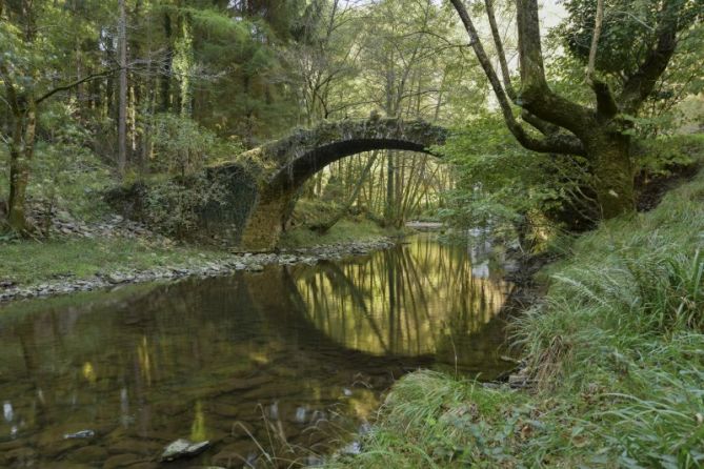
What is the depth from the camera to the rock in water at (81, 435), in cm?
291.0
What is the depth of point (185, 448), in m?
2.713
